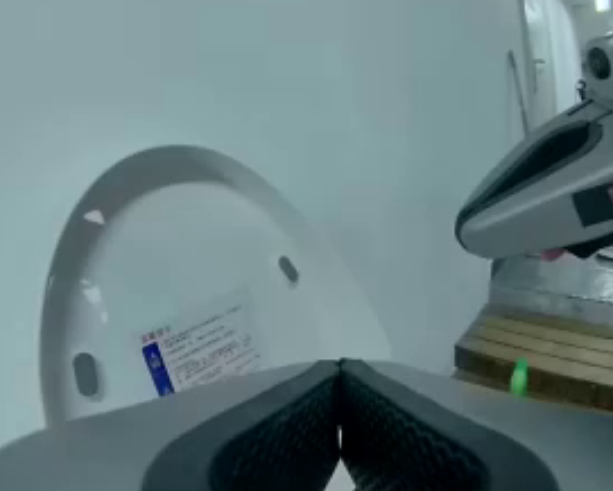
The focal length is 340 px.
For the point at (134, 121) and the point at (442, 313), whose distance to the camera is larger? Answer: The point at (442, 313) lies farther out.
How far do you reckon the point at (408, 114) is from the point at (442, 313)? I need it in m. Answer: The distance is about 0.643 m.
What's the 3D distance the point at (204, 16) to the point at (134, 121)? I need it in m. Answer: About 0.179 m.
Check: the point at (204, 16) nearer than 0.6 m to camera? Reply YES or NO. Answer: YES.
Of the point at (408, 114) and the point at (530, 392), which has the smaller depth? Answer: Closer: the point at (408, 114)
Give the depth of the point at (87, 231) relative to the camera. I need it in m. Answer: 0.292 m, roughly.
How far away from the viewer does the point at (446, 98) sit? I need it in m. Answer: It's about 0.907 m away.
